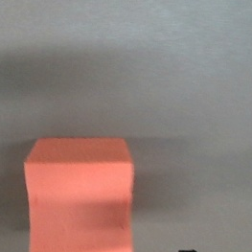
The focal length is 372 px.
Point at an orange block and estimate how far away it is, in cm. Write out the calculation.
Position in the image: (78, 201)
Edge pixels: (28, 203), (131, 203)
Size in pixels = 131 - 28 = 103 px
True size ≈ 5.7 cm
Distance = focal length · true size / size in pixels = 372 · 5.7 / 103 = 20.6 cm
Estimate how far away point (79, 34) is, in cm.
24.7
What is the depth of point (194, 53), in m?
0.248
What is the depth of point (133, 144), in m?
0.261
